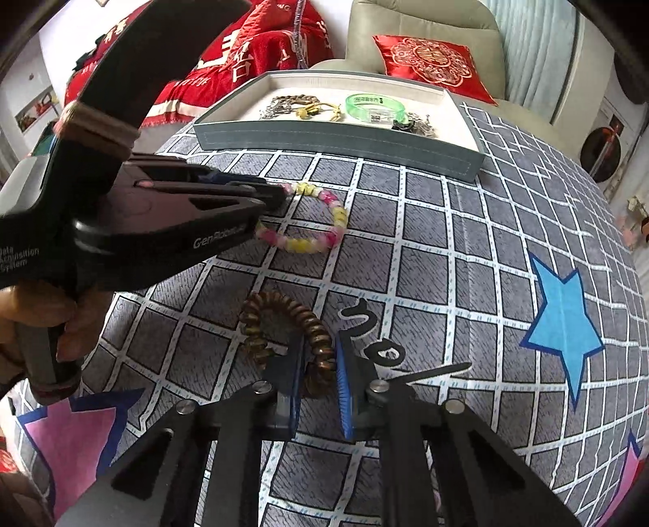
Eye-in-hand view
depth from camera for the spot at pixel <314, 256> 158 mm.
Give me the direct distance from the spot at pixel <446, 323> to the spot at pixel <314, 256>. 92 mm.
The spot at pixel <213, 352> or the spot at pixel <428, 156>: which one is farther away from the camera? The spot at pixel <428, 156>.
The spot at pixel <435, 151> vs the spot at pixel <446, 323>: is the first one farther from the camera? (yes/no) Yes.
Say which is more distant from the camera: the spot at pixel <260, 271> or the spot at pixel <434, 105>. The spot at pixel <434, 105>.
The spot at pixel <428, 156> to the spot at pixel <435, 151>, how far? 9 mm.
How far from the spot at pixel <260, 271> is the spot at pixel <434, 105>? 366 mm.
